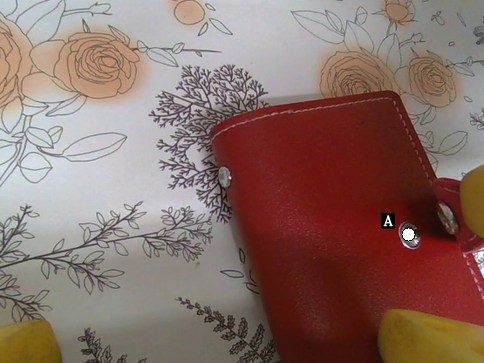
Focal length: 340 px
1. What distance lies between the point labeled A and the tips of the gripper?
6.9 centimetres
